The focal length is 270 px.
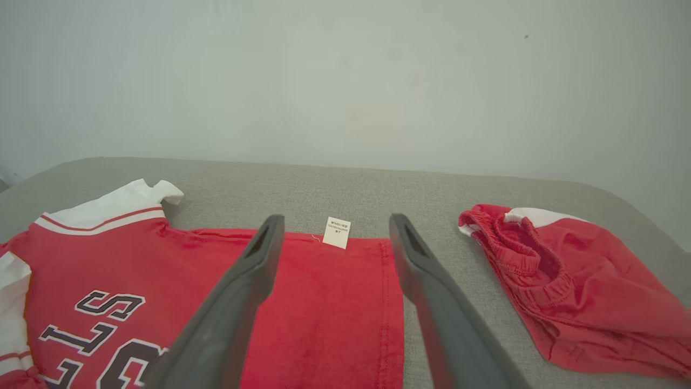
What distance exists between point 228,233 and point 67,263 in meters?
0.163

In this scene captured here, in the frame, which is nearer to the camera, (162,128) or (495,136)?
(495,136)

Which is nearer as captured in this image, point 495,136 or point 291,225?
point 291,225

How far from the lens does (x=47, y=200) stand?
1.170 ft

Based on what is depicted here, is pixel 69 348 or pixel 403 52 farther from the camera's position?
pixel 403 52

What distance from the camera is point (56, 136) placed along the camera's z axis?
2.222 feet

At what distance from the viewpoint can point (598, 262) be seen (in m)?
0.222

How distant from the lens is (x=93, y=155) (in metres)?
0.693

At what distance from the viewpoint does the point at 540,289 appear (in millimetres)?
198

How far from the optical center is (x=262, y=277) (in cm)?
7.9

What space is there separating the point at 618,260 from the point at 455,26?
41.4 cm

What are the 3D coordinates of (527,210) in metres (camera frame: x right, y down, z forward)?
(0.198, 0.019, 0.283)

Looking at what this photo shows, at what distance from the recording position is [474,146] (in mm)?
559

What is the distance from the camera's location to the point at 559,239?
0.246 meters

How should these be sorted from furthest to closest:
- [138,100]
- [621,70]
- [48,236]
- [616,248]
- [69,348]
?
[138,100] > [621,70] > [48,236] > [616,248] > [69,348]

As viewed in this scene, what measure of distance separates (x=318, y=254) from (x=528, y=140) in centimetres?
51.6

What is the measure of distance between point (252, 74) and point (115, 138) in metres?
0.427

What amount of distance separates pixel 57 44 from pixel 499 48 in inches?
35.98

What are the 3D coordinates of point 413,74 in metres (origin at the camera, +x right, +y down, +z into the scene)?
(0.131, -0.223, 0.497)

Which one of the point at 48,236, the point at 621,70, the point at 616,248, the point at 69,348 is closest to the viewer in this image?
the point at 69,348

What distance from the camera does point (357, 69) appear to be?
503 mm

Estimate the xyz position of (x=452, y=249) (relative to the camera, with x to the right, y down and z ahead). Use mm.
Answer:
(113, 59, 277)

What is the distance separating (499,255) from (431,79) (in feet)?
1.259
